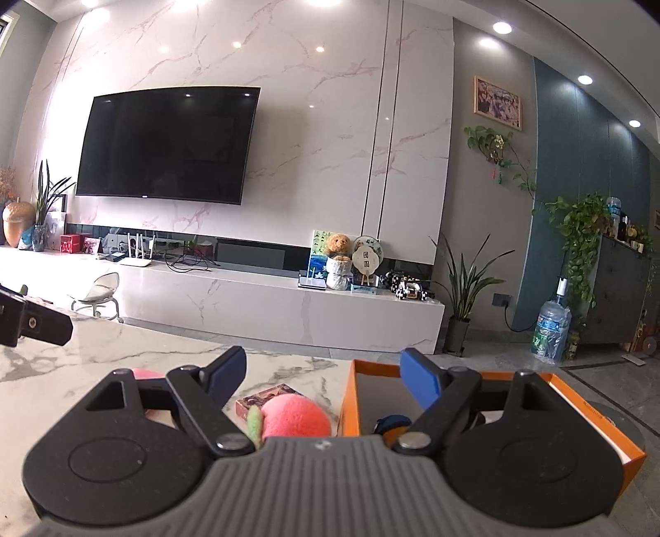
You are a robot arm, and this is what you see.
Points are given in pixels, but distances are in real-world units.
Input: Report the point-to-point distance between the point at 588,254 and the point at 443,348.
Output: 138 centimeters
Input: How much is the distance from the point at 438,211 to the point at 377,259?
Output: 51 centimeters
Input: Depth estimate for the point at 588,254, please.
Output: 166 centimeters
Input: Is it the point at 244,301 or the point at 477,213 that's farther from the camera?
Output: the point at 477,213
